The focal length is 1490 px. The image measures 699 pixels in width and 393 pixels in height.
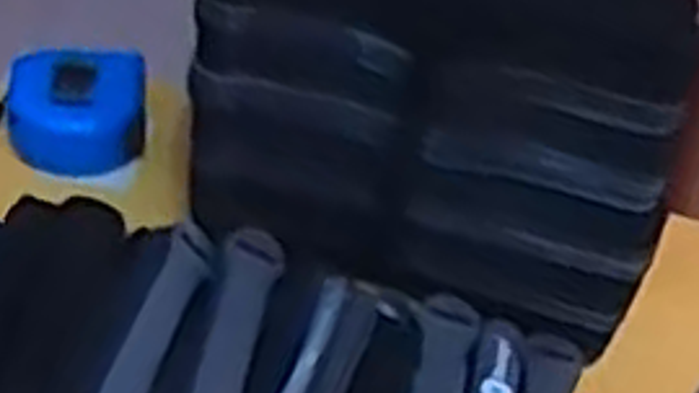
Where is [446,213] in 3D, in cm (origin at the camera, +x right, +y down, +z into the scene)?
(4.1, 0.7, 63.7)

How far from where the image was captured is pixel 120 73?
0.744 m

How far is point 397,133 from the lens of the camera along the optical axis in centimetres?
62.6

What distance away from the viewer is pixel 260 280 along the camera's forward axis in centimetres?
63.2

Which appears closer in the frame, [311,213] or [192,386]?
[192,386]

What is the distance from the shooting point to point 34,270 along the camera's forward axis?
598mm

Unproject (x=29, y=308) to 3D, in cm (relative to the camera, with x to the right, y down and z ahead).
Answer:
(-12.8, 4.5, 58.8)

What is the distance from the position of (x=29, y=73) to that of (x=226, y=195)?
0.130 m

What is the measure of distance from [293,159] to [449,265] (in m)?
0.083

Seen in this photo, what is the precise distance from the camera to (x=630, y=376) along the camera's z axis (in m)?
0.674

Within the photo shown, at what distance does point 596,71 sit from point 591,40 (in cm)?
1.7

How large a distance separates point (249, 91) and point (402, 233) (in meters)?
0.091

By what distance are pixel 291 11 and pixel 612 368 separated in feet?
0.709

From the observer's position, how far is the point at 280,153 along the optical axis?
25.82 inches

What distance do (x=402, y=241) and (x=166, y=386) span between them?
129mm

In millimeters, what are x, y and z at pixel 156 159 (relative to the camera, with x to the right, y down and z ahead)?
(-97, -19, 748)

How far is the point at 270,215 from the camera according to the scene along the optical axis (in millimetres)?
673

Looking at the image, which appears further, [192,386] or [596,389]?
[596,389]

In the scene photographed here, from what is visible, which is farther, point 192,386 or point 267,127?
point 267,127

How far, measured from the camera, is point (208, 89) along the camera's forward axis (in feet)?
2.090

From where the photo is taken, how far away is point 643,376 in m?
0.676
